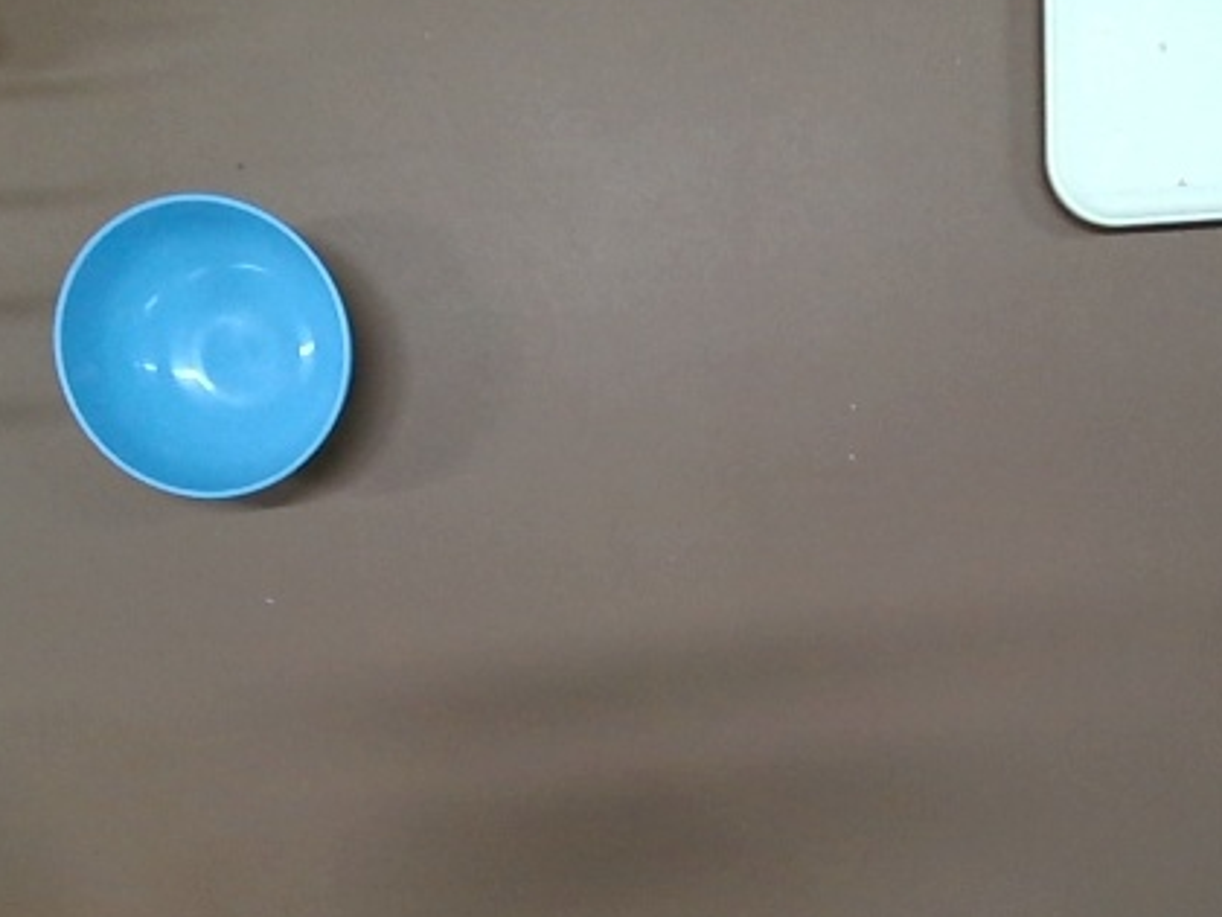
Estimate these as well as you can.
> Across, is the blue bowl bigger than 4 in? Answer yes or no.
Yes
